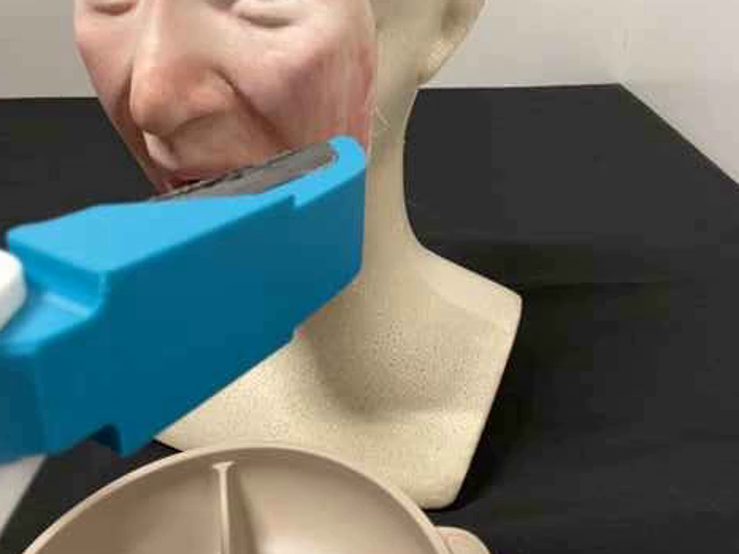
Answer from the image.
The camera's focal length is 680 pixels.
> The spot at (194, 126) vs the spot at (181, 527): is the first one farther from the camera?
A. Yes
B. No
B
> Which object, the spot at (624, 383) or the spot at (40, 150), has more distance to the camera?
A. the spot at (624, 383)
B. the spot at (40, 150)
B
> ok so the spot at (478, 443) and the spot at (576, 145), which one is further away from the camera in this shot
A. the spot at (478, 443)
B. the spot at (576, 145)
B
